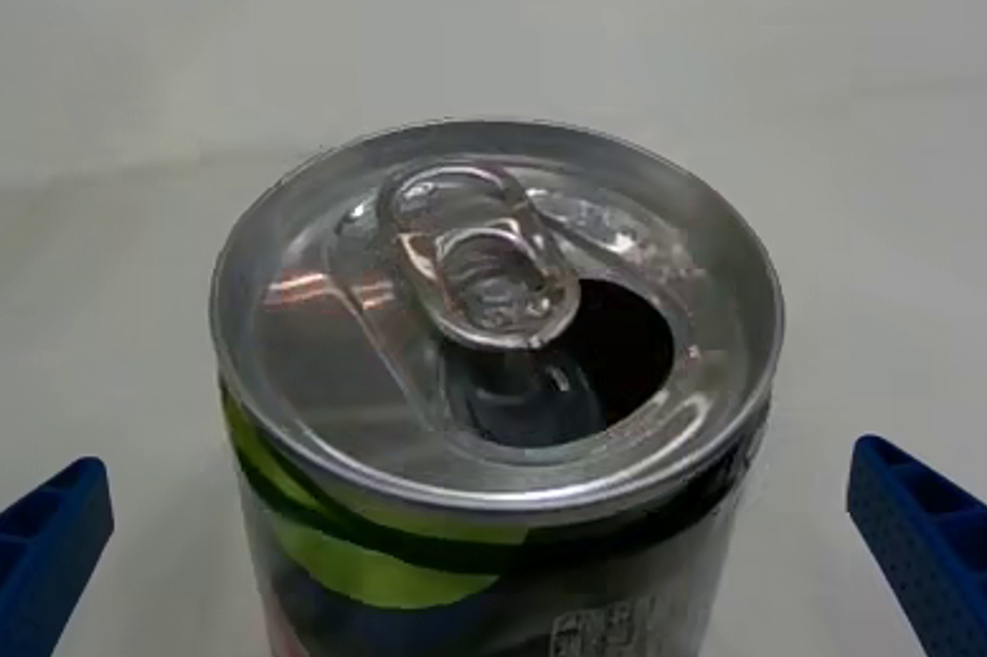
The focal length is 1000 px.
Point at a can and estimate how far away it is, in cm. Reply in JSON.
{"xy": [501, 516], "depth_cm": 7.6}
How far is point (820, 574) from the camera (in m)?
0.182
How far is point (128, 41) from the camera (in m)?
0.336
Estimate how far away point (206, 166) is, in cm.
28.0
